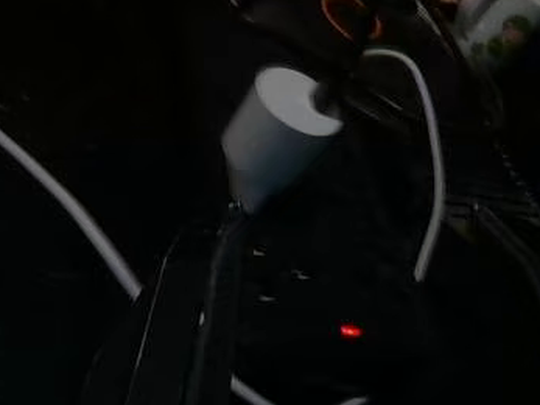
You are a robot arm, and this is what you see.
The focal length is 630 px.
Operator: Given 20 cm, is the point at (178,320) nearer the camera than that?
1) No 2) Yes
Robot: 2)
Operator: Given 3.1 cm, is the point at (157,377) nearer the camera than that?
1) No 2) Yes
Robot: 1)
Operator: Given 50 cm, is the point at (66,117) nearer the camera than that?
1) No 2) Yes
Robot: 2)
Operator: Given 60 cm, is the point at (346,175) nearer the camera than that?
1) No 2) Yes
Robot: 2)
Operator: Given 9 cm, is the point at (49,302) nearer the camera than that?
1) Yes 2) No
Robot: 2)
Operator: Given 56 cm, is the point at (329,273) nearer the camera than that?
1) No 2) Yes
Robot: 2)
